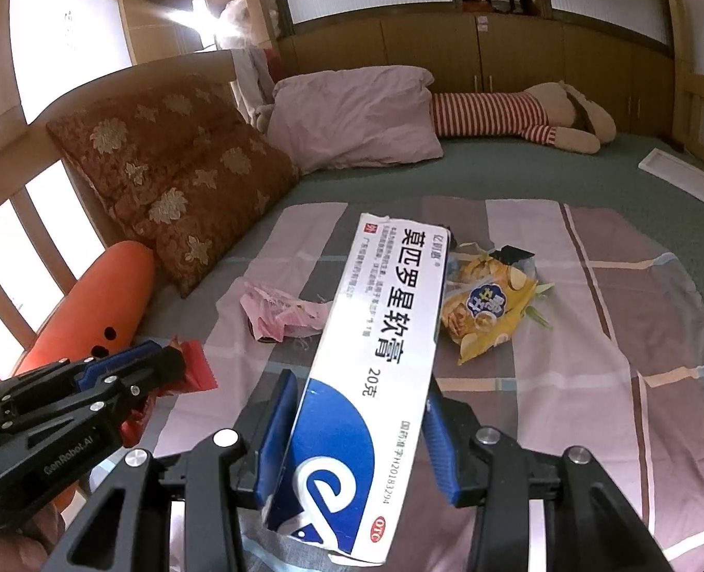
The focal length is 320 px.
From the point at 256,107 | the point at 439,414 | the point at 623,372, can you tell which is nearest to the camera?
the point at 439,414

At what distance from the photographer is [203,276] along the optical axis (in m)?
0.52

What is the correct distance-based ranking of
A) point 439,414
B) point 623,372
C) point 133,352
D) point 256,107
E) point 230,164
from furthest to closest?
1. point 256,107
2. point 230,164
3. point 623,372
4. point 133,352
5. point 439,414

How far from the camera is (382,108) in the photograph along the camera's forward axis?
2.575 feet

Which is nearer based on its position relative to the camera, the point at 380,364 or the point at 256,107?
the point at 380,364

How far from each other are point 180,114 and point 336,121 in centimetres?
42.2

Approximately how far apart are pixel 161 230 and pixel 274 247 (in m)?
0.21

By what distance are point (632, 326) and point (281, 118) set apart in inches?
36.29

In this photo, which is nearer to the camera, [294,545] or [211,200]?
[294,545]

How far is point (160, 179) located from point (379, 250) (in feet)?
1.77

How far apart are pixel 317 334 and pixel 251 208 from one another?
1.155 ft

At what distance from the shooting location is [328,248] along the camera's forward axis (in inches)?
20.43

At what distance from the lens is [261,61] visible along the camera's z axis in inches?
37.66

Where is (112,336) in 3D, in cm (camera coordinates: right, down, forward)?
(-33.4, 6.7, 34.7)

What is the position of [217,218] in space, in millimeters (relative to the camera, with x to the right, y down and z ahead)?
(-244, -123, 535)

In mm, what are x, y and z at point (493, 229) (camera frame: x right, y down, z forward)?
(230, -94, 478)

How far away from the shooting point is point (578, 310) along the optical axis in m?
0.32

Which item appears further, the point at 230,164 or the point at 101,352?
the point at 230,164

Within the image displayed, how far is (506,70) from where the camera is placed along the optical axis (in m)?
0.96

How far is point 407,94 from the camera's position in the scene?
80.5cm

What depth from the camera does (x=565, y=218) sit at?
18.28 inches

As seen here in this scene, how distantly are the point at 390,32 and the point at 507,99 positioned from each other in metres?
0.56

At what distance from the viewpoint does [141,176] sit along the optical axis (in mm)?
457
